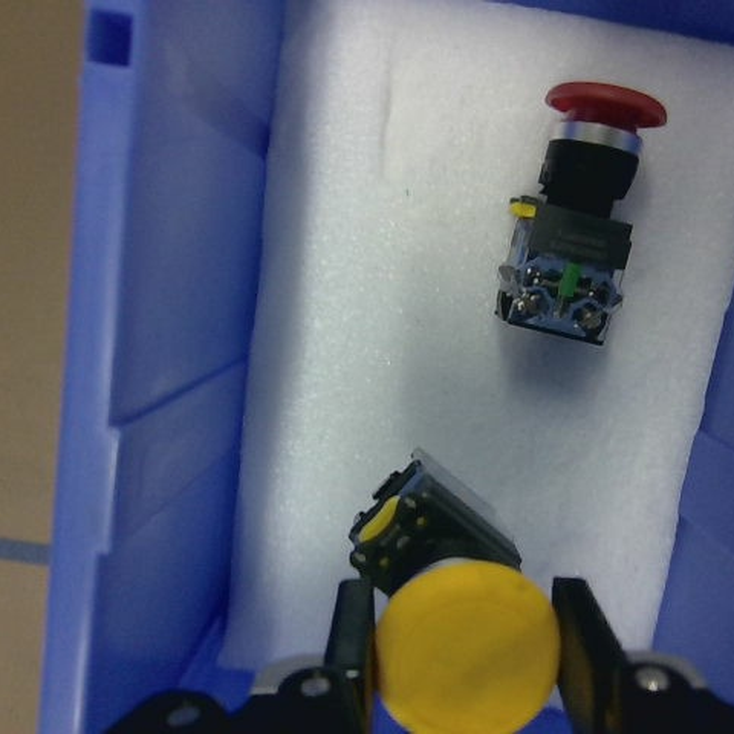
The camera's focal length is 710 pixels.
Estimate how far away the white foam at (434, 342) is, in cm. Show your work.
Physical size ≈ 16.6 cm
Endpoints: (258, 321), (707, 377)
Apparent size = √((707 - 258)² + (377 - 321)²) = 452 px
Depth = focal length · physical size / apparent size = 710 · 16.6 / 452 = 26.1 cm
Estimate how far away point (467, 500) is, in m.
0.19
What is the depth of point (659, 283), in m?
0.26
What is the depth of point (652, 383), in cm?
26.2
